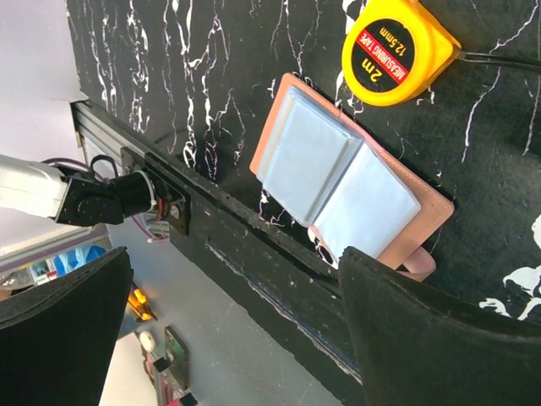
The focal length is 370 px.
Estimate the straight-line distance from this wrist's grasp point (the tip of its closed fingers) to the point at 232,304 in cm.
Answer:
35.9

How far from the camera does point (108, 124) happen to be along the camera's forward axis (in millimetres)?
619

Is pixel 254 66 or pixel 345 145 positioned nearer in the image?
pixel 345 145

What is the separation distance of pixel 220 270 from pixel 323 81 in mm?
290

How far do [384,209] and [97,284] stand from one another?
195 mm

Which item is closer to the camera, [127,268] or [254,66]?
[127,268]

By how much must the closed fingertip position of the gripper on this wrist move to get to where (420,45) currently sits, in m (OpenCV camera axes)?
(0.094, -0.104, 0.053)

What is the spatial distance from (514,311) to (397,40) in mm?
174

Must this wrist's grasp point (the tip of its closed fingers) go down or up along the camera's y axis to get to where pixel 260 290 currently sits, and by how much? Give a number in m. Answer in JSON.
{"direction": "down", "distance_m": 0.081}

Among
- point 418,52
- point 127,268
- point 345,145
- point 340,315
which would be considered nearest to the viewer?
point 127,268

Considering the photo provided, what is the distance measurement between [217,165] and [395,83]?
0.772 feet

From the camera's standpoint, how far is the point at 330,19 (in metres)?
0.255

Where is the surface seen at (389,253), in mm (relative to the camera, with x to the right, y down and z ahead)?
(83, 36, 268)

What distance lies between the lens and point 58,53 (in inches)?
25.13

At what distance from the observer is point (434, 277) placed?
0.860ft

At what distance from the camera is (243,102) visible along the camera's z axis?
0.347m

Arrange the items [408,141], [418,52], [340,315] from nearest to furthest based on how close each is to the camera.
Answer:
[418,52] < [408,141] < [340,315]

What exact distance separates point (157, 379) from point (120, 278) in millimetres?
819

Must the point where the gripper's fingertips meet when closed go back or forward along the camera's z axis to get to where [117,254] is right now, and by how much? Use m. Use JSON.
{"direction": "back", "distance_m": 0.022}

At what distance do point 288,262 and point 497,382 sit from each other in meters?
0.321

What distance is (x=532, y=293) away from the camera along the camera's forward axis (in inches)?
8.70

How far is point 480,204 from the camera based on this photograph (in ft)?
0.738

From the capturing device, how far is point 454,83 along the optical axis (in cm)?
21.5

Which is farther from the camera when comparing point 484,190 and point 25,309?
point 484,190

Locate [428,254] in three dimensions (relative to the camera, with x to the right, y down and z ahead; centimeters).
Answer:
(10.6, 3.5, 25.8)

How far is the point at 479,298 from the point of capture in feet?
0.799

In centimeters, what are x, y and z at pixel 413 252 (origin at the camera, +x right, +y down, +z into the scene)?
(9.8, 3.4, 26.3)
